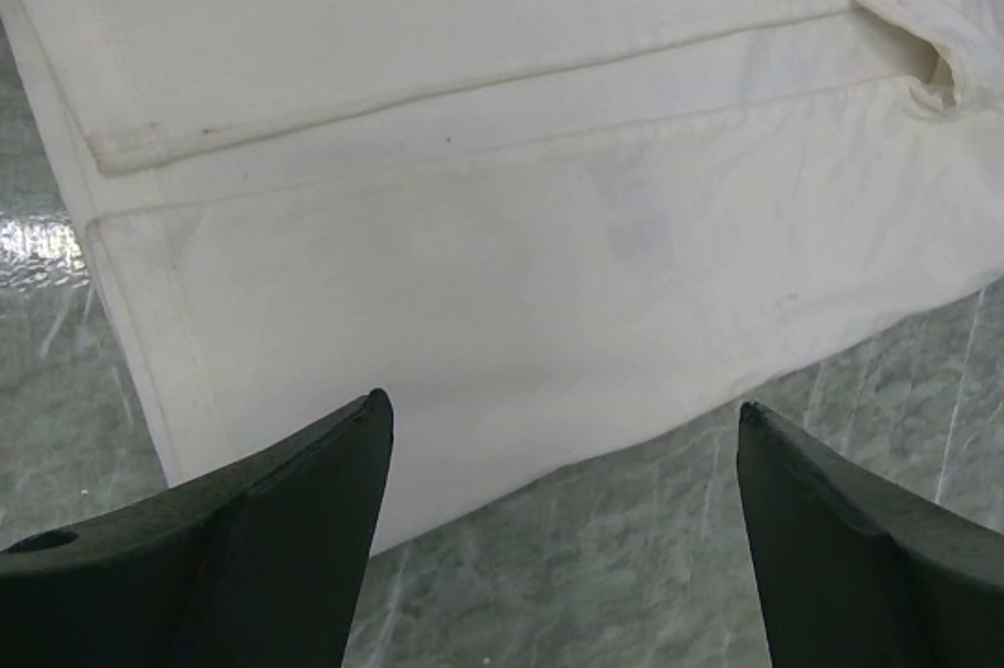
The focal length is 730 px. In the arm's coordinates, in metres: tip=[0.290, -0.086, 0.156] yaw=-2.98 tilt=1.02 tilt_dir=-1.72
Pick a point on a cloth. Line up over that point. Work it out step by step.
Cloth: at (566, 255)
Where the gripper would land: (410, 394)
Gap right in the picture ~ 0.062 m
Gap up in the picture ~ 0.059 m
Picture right, in the arm's axes = (cos(yaw), sin(yaw)) = (cos(-2.98), sin(-2.98)) = (-0.987, -0.161)
Picture up, in the arm's axes = (-sin(yaw), cos(yaw)) = (0.161, -0.987)
Move = gap right * picture right + gap up * picture up = 0.062 * (-0.987, -0.161) + 0.059 * (0.161, -0.987) = (-0.052, -0.068) m
Goal = tip + move = (0.290, -0.086) + (-0.052, -0.068) = (0.238, -0.154) m
Length of the move = sqrt((-0.052)**2 + (-0.068)**2) = 0.086 m
Lined up to begin with (within 0.02 m)? 0.086 >= 0.02, so no
